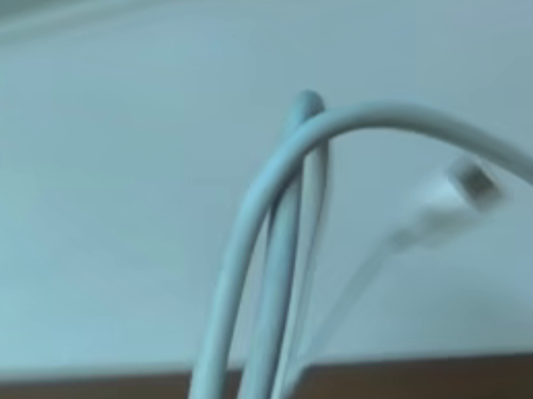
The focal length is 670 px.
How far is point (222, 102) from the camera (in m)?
0.489
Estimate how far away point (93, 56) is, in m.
0.490
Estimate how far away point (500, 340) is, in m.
0.581
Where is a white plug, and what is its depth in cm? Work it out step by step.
Pixel: (461, 193)
Opposite edges: (396, 241), (487, 173)
Apparent size = √((487 - 396)² + (241 - 173)²) = 114 px
True size ≈ 8.4 cm
Depth = focal length × true size / apparent size = 670 × 8.4 / 114 = 49.4 cm
